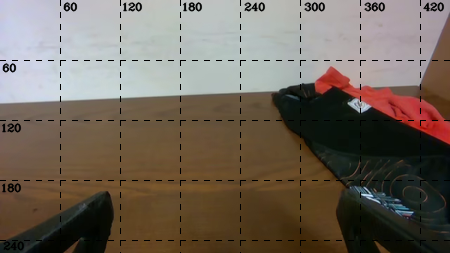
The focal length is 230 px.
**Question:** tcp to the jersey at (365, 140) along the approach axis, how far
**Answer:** Approx. 270 millimeters.

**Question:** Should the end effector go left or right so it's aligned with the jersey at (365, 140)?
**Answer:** It's right for the jersey at (365, 140).

